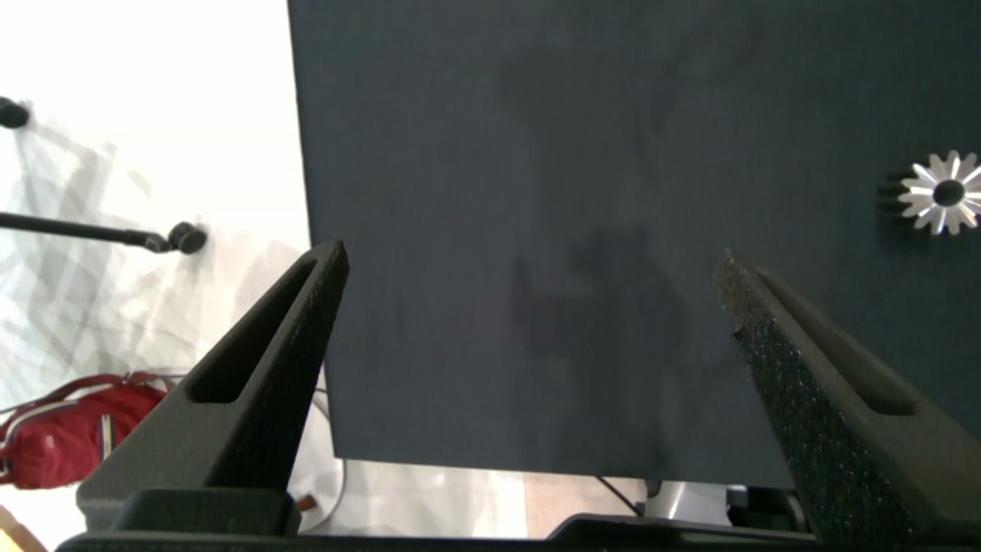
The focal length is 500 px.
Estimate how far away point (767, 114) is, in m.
0.343
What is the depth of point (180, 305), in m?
1.436
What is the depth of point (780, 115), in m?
0.341
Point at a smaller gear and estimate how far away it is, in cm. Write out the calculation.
Position in the image: (941, 197)
Opposite edges: (939, 157), (939, 233)
Apparent size = 233 - 157 = 76 px
True size: about 4.6 cm
Distance = focal length * true size / apparent size = 500 * 4.6 / 76 = 30.3 cm
